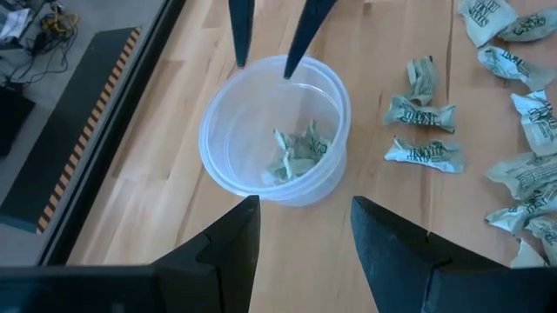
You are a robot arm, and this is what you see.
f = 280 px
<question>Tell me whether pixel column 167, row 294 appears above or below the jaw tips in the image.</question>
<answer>below</answer>
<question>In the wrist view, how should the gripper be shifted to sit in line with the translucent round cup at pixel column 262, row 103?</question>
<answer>left: 2.6 cm, up: 2.0 cm</answer>
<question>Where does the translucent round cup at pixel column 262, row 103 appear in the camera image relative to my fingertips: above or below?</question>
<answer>above</answer>
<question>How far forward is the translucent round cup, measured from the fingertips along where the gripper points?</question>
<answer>approximately 13.3 cm</answer>
